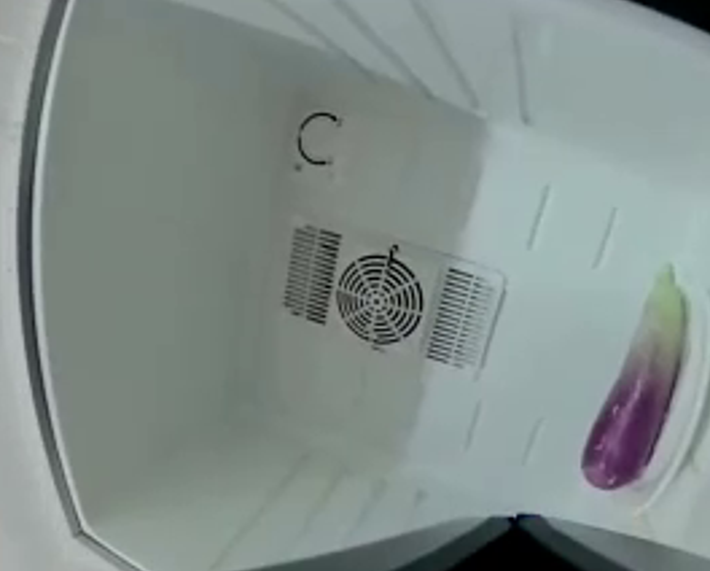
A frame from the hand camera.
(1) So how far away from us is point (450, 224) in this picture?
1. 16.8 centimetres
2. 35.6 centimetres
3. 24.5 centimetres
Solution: 2
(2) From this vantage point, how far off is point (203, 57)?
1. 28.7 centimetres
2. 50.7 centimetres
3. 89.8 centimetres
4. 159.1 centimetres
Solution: 1
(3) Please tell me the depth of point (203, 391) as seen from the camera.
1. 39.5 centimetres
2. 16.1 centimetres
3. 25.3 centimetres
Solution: 1
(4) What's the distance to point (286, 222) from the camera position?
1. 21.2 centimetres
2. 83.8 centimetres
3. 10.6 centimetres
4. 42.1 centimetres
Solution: 4
